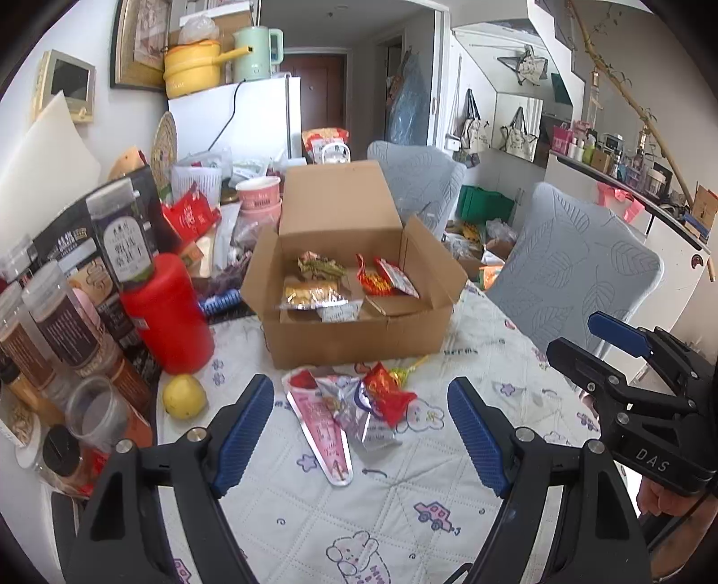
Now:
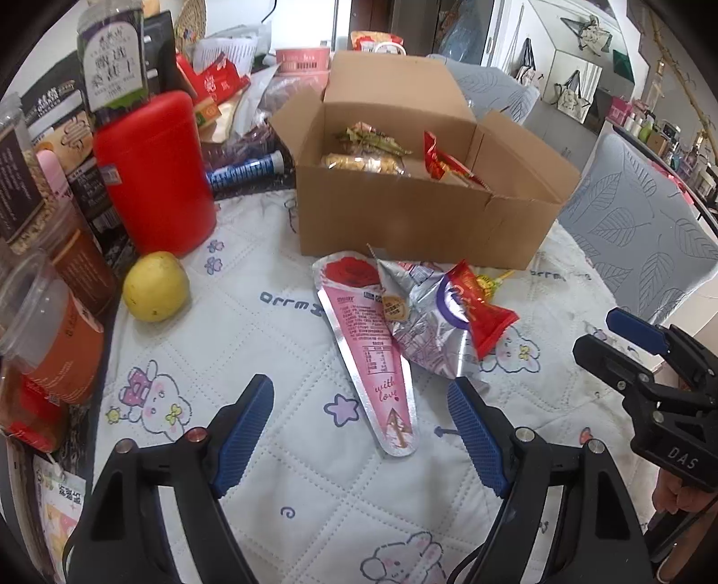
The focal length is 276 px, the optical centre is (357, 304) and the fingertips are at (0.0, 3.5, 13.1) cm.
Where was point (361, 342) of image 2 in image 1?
[314, 423]
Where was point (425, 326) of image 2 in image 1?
[349, 412]
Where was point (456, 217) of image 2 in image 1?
[368, 336]
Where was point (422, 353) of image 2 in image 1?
[349, 428]
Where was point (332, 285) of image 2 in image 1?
[295, 390]
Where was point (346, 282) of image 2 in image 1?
[304, 387]
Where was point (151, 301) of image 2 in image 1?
[184, 407]
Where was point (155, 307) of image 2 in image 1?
[187, 410]
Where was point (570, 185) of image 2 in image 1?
[460, 287]
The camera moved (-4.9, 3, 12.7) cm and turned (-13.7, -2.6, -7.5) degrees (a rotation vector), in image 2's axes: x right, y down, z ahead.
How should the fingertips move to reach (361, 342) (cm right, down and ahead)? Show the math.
Same point in image 1: (314, 423)
Lens distortion: too large to triangulate
Depth ≈ 17.8 cm
Right of the camera = (x − centre x) × depth ÷ focal length = (361 − 357) × 17.8 ÷ 276 = 0.3 cm
Down from the camera = (y − centre y) × depth ÷ focal length = (342 − 304) × 17.8 ÷ 276 = 2.5 cm
Offset = (right, down, depth) − fingertips = (0.3, 2.5, 17.8) − (0.0, 3.5, 13.1) = (0.3, -1.0, 4.7) cm
Between the fingers? no
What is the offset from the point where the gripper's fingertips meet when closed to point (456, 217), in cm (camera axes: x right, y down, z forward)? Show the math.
Same point in image 1: (368, 336)
Lens distortion: too large to triangulate
Depth ≈ 19.6 cm
Right of the camera ≈ 7.6 cm
Down from the camera ≈ -6.7 cm
Offset = (right, down, depth) − fingertips = (7.6, -6.7, 19.6) − (0.0, 3.5, 13.1) = (7.6, -10.2, 6.5) cm
Between the fingers? no
